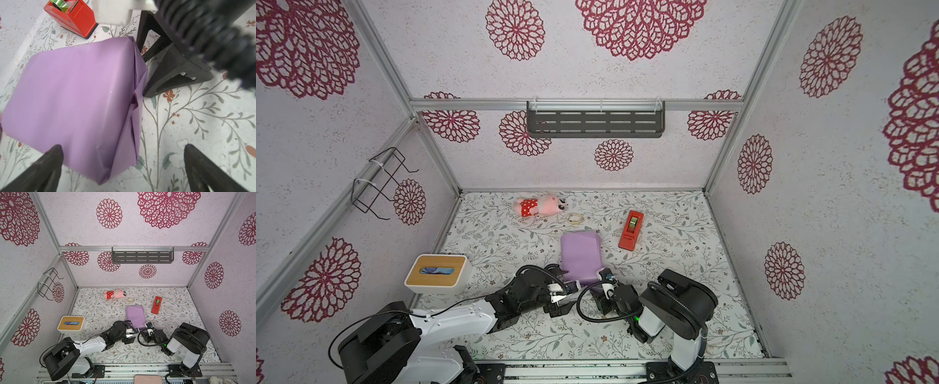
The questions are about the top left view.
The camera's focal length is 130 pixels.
Tell me the along-axis distance from the gripper's tips to the red tape dispenser at x=70, y=12. Answer: 235 mm
If we only count the gripper's forward direction, how far is the paper at x=80, y=92 from the fingertips? Answer: 57 mm
The red tape dispenser at x=70, y=12 on the left side of the tool? Answer: yes
Which way in the onboard image, up or down, gets the tool pointing at the red tape dispenser at x=70, y=12? Answer: up
How far do I shift left or right to line up with the paper at x=80, y=92? Answer: 48 mm left
